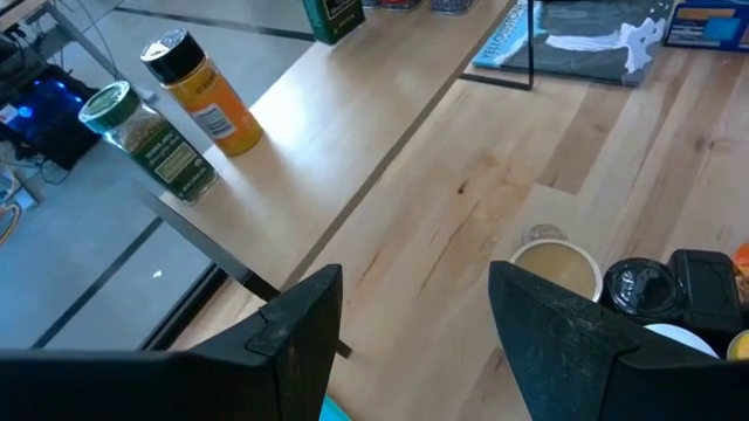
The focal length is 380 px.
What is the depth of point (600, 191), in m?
0.39
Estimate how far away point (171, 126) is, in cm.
31.3
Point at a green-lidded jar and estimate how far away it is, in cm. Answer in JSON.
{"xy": [115, 115], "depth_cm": 28.2}
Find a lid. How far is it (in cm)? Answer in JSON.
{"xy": [172, 54], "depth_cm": 29.8}
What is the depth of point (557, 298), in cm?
7.8
